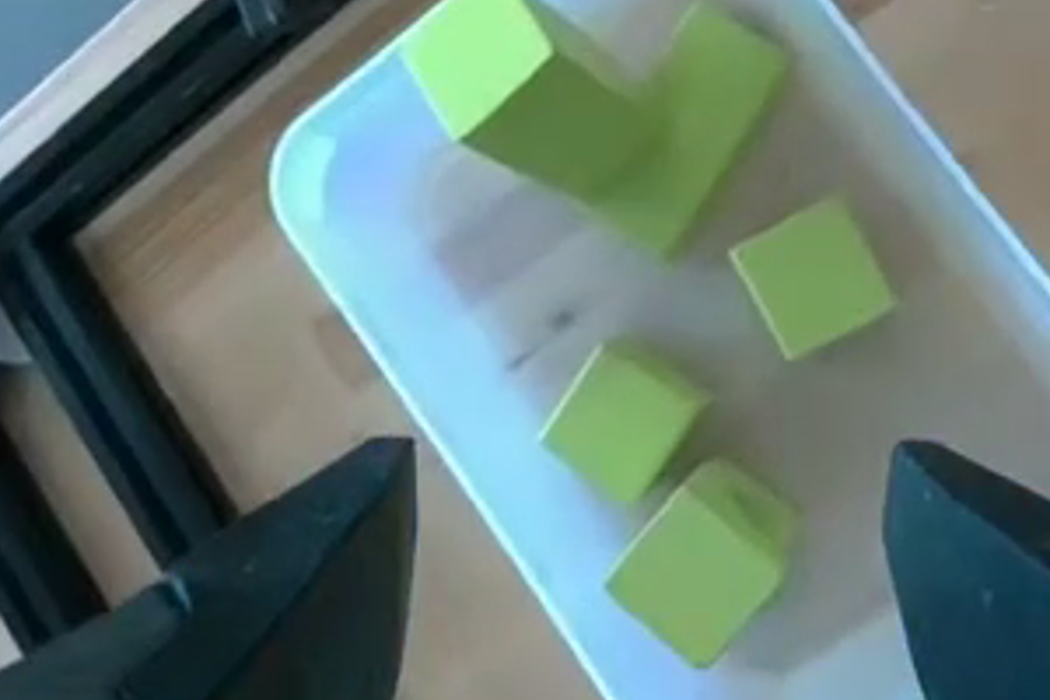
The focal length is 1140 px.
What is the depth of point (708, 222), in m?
0.305
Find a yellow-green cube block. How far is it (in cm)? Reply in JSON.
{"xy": [624, 414], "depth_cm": 27.8}
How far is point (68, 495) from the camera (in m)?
0.345
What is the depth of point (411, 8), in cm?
32.7
